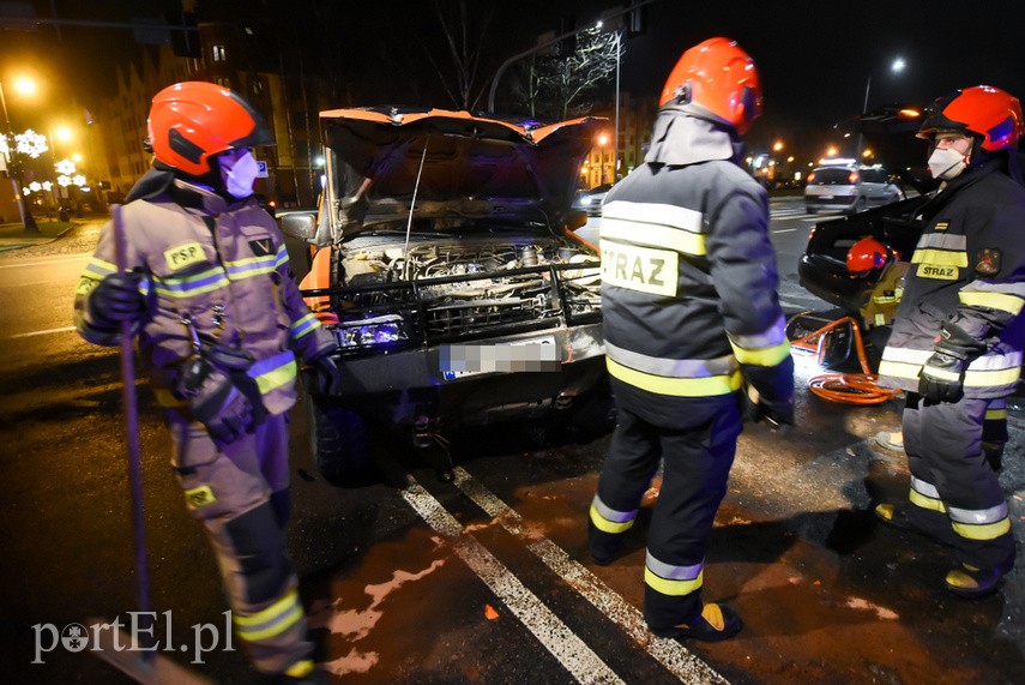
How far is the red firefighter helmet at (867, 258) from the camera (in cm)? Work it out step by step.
Edges: (846, 255), (890, 255)
Actual span ≈ 33.0 cm
Span in pixels = 890 − 846 = 44 px
Focal length ≈ 560 px
Distance = focal length × actual span ÷ span in pixels = 560 × 33.0 ÷ 44 = 420.0 cm
